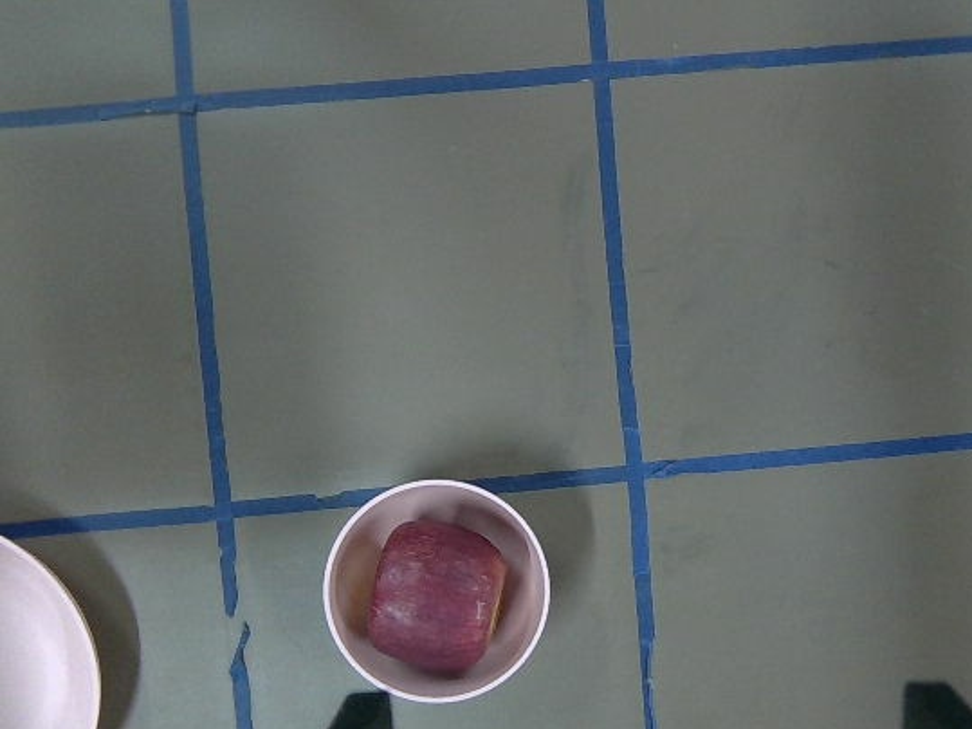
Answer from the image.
the apple at (439, 583) width, estimated: 6.7cm
gripper opening for the bowl at (455, 502): 12.0cm
straight-line distance the apple at (439, 583) to the bowl at (455, 502): 5.0cm
camera depth of the bowl at (455, 502): 47.5cm
the apple at (439, 583) camera distance: 44.6cm
